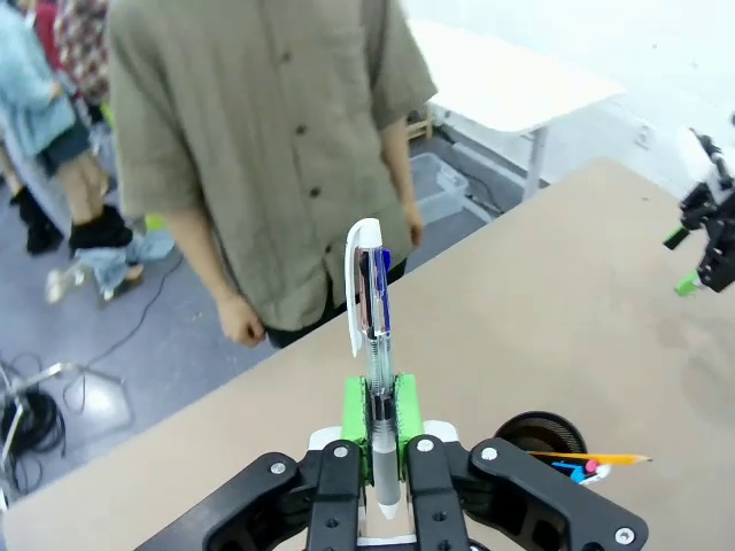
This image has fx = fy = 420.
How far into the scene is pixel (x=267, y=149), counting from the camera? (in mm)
482 millimetres
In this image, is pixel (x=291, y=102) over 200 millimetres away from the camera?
Yes
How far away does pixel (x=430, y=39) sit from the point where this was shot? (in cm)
110.8 centimetres
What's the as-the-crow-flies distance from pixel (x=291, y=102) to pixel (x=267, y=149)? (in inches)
2.6 inches
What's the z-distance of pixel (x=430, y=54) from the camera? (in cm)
101.5 centimetres
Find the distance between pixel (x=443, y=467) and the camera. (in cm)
9.0 centimetres
